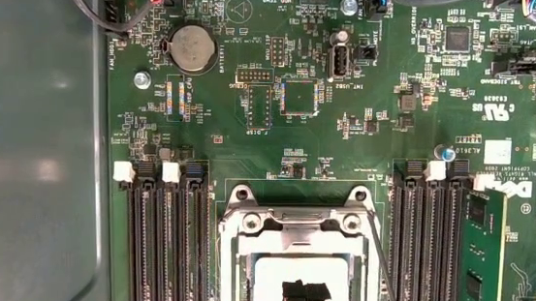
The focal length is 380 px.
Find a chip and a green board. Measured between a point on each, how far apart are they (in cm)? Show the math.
Chip: at (457, 36), depth ≈ 17.8 cm
Green board: at (264, 121), depth ≈ 17.9 cm
Offset in the image plane ≈ 9.9 cm
Depth offset = 17.9 − 17.8 = 0.1 cm
Total distance = √(offset in the image plane² + depth offset²) = √(9.9² + 0.1²) = 9.9 cm
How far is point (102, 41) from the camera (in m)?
0.172
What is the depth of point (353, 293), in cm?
18.4
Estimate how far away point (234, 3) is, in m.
0.175
